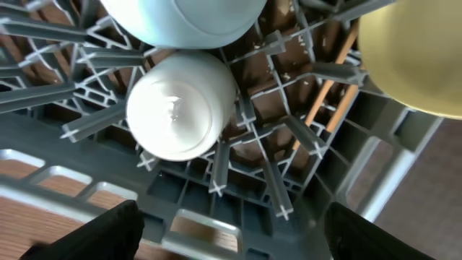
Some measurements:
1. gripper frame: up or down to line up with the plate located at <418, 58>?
up
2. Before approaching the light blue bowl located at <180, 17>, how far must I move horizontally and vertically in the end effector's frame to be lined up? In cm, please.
left 2.7 centimetres, then up 7.1 centimetres
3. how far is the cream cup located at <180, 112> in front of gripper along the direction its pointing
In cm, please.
around 5.2 centimetres
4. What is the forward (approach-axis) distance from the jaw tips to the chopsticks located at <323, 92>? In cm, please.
around 14.4 centimetres
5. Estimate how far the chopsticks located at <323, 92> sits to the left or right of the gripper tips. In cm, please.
right 8.6 centimetres
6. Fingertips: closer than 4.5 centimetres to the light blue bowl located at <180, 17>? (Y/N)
N
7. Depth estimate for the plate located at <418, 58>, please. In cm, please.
around 16.1 centimetres
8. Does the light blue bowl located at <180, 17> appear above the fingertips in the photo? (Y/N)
Y
